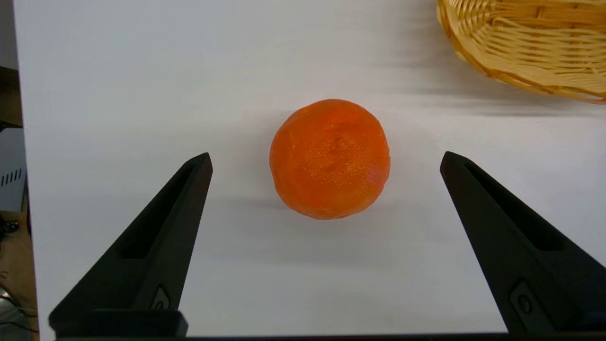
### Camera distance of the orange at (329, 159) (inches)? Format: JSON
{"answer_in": 6.5}

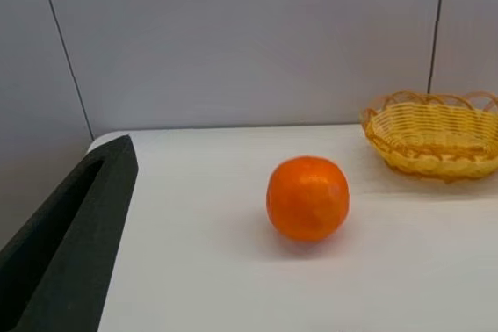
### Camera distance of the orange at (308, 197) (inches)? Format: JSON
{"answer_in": 19.2}

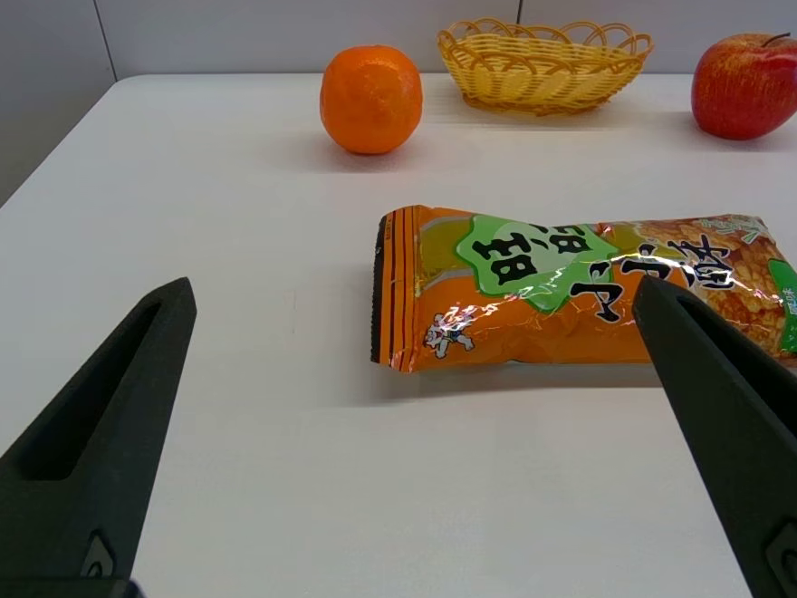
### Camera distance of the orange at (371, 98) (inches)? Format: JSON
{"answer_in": 15.9}

